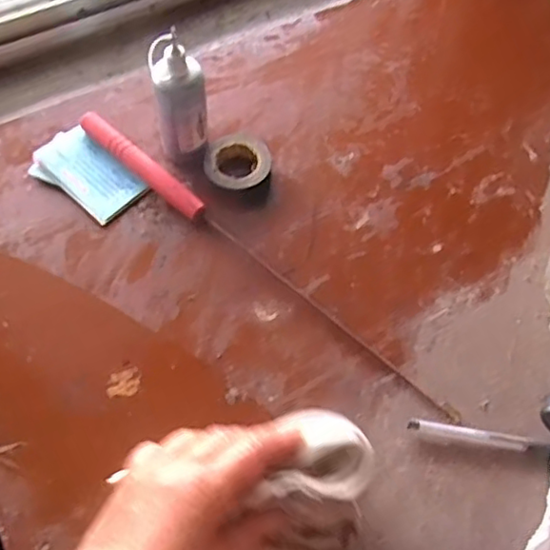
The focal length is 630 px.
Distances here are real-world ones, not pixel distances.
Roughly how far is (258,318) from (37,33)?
15.13 inches

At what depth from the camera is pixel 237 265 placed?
0.505 m

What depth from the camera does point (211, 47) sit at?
0.636m

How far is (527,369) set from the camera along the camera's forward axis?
477 millimetres

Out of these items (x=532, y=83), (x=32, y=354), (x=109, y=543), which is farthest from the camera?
(x=532, y=83)

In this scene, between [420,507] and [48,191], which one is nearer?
[420,507]

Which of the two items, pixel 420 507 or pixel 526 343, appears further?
pixel 526 343

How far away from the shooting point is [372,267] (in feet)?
1.685

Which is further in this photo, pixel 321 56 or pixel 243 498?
pixel 321 56

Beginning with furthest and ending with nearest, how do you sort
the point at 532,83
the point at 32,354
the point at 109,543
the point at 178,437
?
the point at 532,83 → the point at 32,354 → the point at 178,437 → the point at 109,543

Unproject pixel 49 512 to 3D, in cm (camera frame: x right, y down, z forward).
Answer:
(-15.1, 15.9, 41.1)

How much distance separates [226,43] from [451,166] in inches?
9.88

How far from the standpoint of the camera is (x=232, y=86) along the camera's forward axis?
60.6 cm

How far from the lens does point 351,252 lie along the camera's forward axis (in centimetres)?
52.0

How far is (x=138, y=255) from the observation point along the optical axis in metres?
0.509

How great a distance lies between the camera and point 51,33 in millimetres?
639

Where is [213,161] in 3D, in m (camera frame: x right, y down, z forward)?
(-0.052, -0.095, 0.536)

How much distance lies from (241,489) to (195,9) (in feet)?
1.704

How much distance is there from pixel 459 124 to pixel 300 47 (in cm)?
17.2

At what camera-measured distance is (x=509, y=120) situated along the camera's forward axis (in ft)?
1.959

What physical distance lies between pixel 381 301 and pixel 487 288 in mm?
87

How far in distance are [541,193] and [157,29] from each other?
0.405 metres

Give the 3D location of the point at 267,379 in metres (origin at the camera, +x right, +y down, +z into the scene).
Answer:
(-0.005, 0.077, 0.462)
